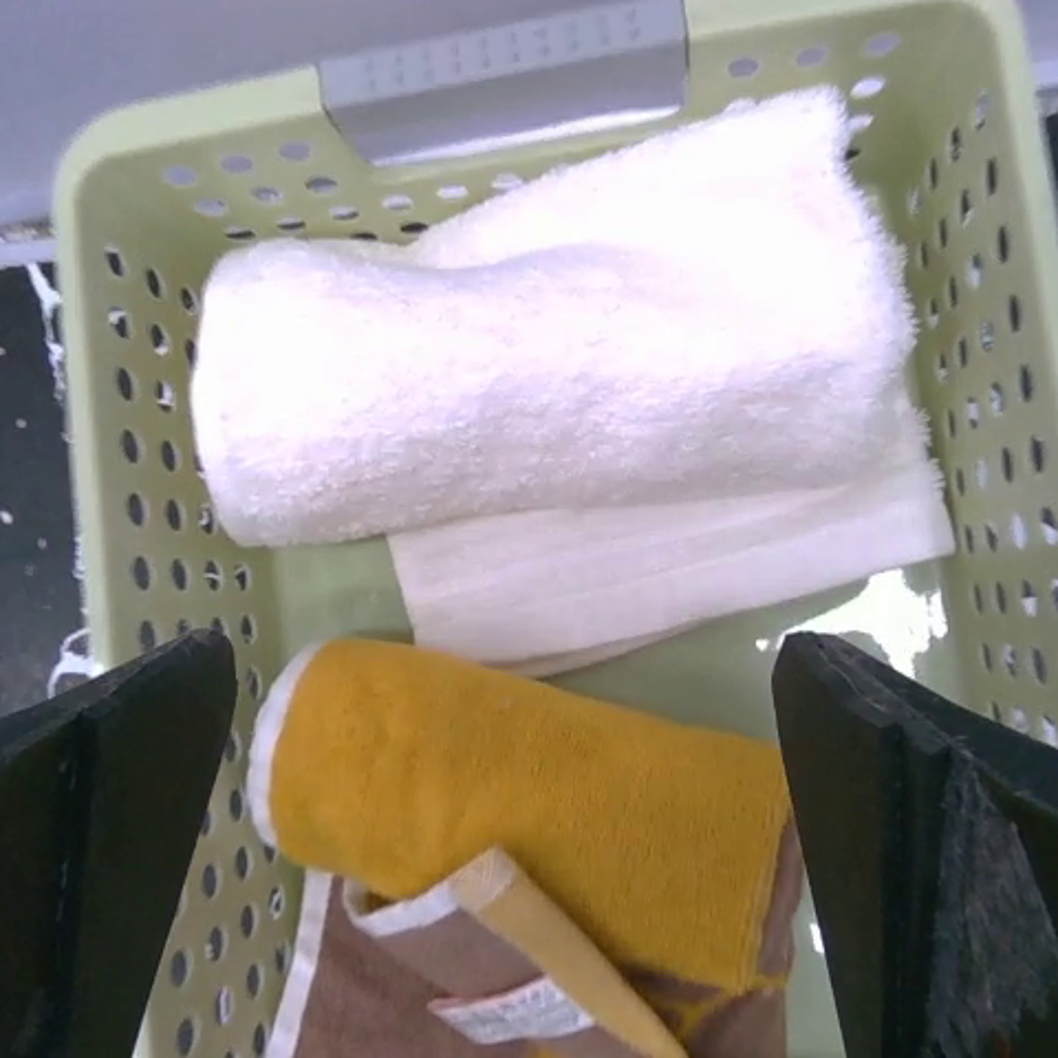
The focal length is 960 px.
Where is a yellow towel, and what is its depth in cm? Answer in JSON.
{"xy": [426, 759], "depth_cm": 22.4}
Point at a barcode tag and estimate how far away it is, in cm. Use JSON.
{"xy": [530, 1012], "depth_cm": 22.3}
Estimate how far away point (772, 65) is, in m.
0.211
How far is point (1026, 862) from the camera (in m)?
0.075
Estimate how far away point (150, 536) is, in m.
0.224
